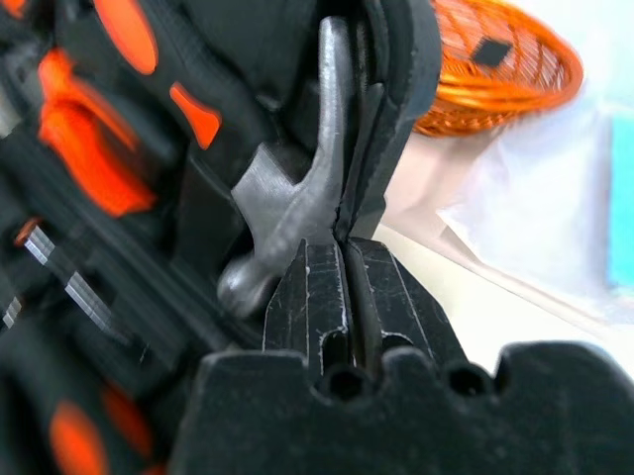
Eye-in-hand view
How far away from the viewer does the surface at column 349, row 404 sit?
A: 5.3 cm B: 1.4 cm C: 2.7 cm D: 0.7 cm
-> A
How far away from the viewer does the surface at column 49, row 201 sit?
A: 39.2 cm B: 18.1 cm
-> B
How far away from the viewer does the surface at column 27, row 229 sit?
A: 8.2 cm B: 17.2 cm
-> B
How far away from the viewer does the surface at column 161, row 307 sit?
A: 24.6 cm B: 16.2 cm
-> B
